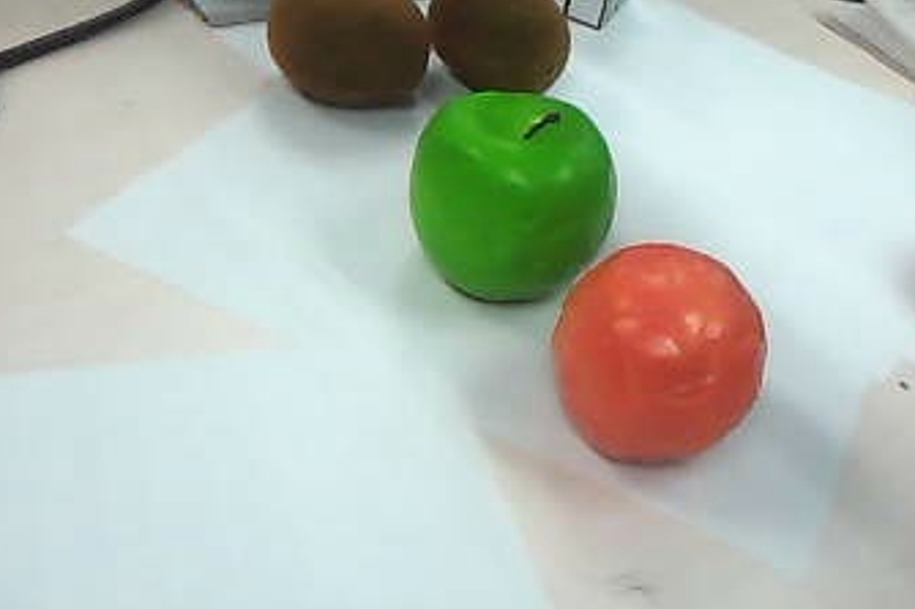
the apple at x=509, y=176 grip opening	76 millimeters
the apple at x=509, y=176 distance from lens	450 millimeters
